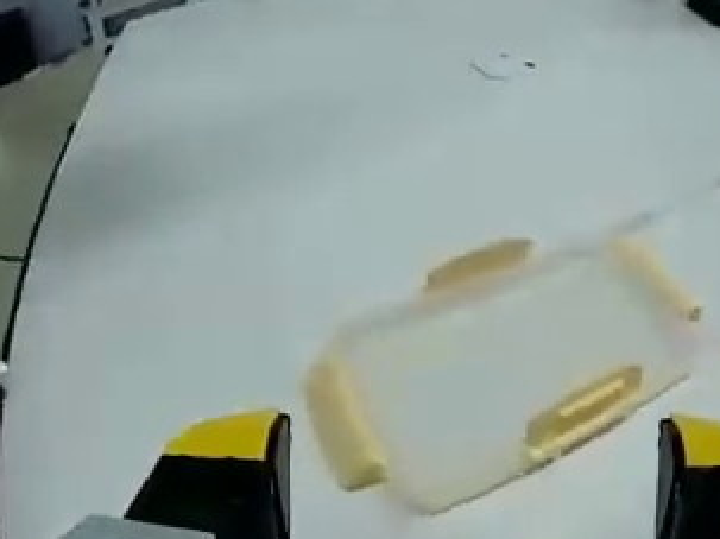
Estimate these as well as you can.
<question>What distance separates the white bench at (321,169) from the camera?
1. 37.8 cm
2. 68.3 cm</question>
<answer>1.</answer>
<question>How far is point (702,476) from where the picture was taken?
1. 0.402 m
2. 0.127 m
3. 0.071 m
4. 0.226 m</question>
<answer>3.</answer>
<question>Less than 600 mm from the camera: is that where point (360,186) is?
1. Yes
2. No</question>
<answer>1.</answer>
